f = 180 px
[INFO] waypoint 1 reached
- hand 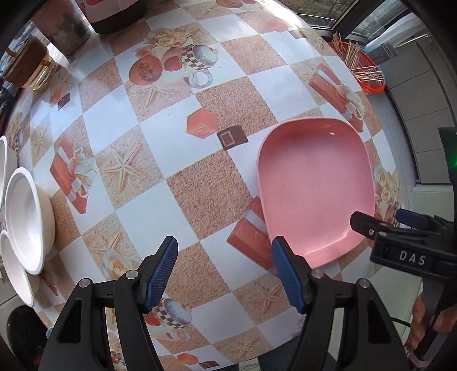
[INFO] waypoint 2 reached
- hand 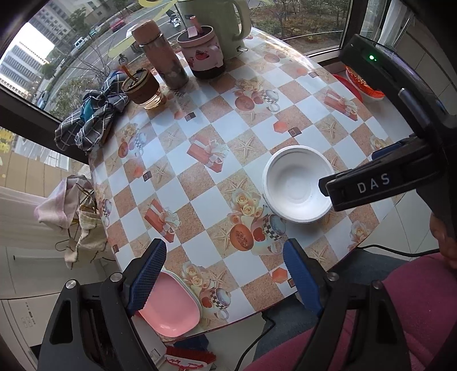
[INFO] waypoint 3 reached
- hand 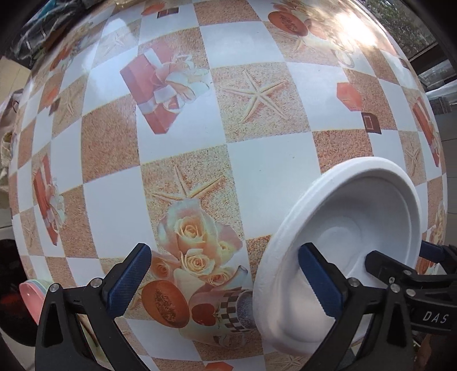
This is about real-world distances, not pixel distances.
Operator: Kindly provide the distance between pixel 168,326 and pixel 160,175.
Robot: About 12.9cm
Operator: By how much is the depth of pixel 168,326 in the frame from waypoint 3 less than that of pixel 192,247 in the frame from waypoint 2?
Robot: 21.7cm
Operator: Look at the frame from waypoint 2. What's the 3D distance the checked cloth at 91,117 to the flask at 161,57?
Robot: About 26.1cm
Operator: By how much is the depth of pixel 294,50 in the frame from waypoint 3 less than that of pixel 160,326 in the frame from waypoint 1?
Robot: 7.0cm
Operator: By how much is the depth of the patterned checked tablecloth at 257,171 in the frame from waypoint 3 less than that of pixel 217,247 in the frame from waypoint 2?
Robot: 21.0cm
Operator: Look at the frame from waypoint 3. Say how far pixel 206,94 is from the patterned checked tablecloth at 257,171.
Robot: About 6.6cm
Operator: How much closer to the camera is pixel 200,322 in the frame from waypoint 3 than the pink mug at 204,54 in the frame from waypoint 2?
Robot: 19.7cm
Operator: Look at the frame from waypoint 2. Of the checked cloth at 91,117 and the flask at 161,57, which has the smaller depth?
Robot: The flask
